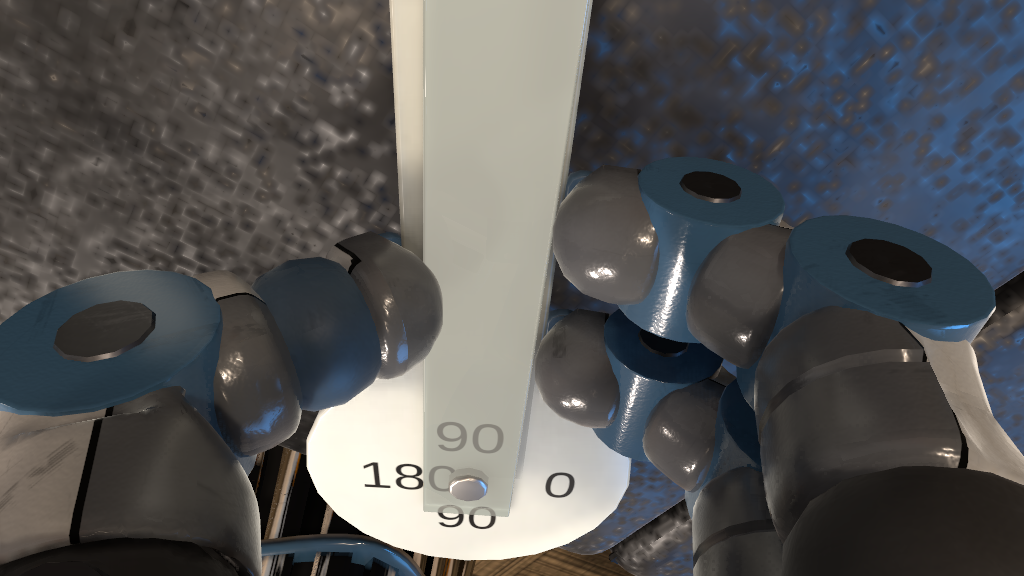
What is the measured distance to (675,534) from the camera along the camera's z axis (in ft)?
0.914

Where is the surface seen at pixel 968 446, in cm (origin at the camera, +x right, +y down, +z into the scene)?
(3.9, 1.3, 5.1)

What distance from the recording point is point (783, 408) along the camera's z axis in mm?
64

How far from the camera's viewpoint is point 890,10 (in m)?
0.136

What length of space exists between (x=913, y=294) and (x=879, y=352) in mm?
13

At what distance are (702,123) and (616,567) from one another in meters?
1.347

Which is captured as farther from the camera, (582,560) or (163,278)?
(582,560)

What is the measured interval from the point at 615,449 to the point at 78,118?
0.147 m

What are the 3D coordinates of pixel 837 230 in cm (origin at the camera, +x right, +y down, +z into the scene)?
(4.3, -0.8, 7.9)

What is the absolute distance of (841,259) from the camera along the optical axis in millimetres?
73

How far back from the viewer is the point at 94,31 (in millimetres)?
133

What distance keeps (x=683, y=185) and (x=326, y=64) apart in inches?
3.67

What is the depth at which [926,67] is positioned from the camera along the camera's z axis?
0.475ft

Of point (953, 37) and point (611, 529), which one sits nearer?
point (953, 37)

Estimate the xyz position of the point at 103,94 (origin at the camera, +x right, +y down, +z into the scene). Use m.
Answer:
(-0.096, -0.046, 0.142)

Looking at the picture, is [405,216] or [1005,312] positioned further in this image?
[1005,312]

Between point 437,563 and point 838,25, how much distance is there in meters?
0.594

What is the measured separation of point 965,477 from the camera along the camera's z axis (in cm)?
4.9

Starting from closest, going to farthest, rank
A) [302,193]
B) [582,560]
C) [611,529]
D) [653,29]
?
[653,29]
[302,193]
[611,529]
[582,560]

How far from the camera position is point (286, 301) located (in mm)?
85

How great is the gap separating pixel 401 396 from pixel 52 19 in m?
0.112

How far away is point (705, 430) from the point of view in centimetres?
9.4

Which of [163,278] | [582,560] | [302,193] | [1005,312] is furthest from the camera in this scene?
[582,560]
